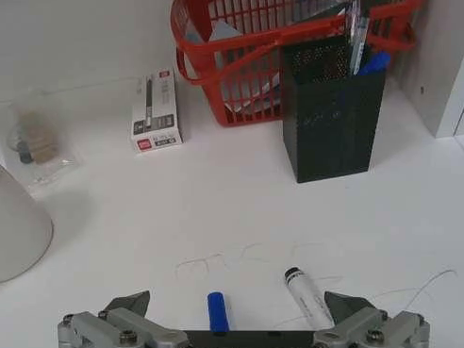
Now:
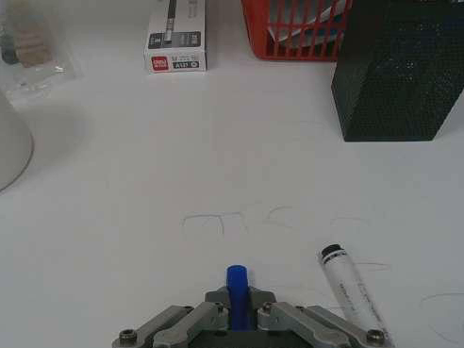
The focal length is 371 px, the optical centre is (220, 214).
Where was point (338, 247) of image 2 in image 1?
[296, 269]
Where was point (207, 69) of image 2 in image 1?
[183, 142]
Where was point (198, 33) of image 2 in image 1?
[171, 115]
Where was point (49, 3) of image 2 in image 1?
[51, 108]
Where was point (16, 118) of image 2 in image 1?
[38, 208]
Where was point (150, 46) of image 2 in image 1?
[135, 132]
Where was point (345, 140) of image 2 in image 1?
[298, 182]
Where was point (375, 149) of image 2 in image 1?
[323, 185]
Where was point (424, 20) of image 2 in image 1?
[326, 91]
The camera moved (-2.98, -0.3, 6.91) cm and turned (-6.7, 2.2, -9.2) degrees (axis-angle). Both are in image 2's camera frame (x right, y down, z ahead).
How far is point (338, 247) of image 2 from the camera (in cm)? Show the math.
In image 1: (296, 269)
Lens distortion: small
Without the rotation = (296, 269) rotated by (6.7, -2.2, 9.2) degrees = (274, 235)
Parallax in x = 274 - 338 = -64 px
Pixels from centre = 274 - 220 = 54 px
Depth = (focal length * move right - pixels from centre * move ahead) / parallax = (371 * (-2.98) - 54 * 6.91) / (-64) = (-1105.58 - 373.14) / (-64) = -1478.72 / (-64) = 23.1 cm
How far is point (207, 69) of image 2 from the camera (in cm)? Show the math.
In image 1: (183, 142)
Lens distortion: small
Without the rotation = (183, 142) rotated by (6.7, -2.2, 9.2) degrees = (183, 89)
Parallax in x = 183 - 207 = -24 px
Pixels from centre = 183 - 220 = -37 px
Depth = (focal length * move right - pixels from centre * move ahead) / parallax = (371 * (-2.98) - (-37) * 6.91) / (-24) = (-1105.58 - (-255.67)) / (-24) = -849.91 / (-24) = 35.4 cm
